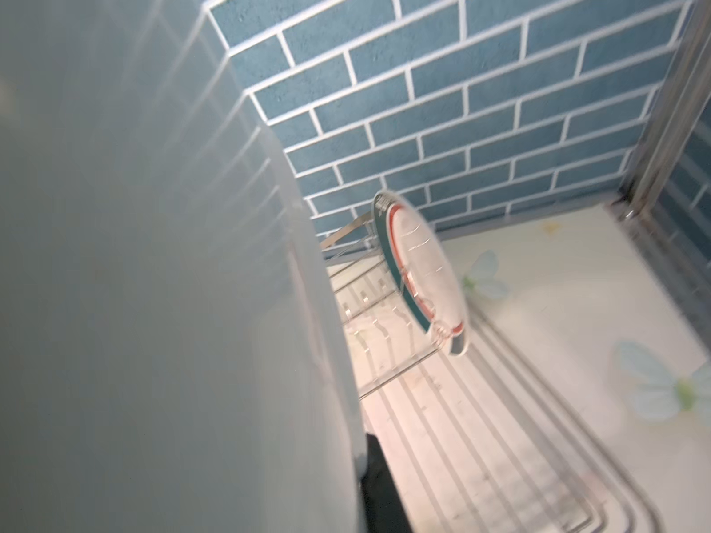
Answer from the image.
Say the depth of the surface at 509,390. ~36.6 cm.
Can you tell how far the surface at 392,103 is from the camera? ~39.6 cm.
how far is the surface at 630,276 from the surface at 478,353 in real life ~21.4 cm.
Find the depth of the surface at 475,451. ~34.0 cm.
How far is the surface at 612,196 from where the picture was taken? ~49.9 cm.
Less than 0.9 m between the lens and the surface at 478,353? Yes.
